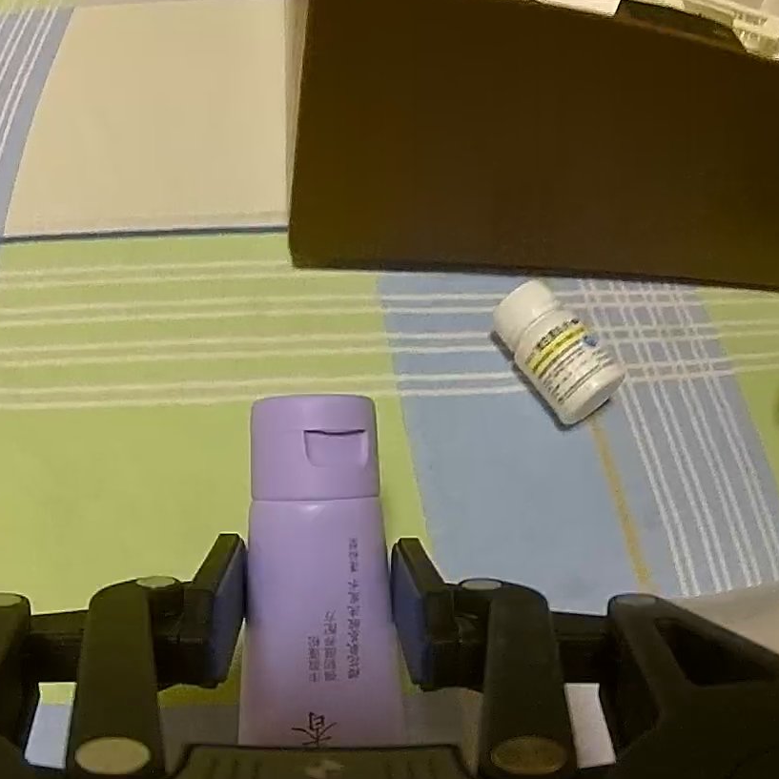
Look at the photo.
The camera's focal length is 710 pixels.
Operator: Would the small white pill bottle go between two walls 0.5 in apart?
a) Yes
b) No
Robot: b
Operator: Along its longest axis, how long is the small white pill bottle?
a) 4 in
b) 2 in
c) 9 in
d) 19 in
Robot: b
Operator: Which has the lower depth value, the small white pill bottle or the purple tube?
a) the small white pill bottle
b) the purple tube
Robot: b
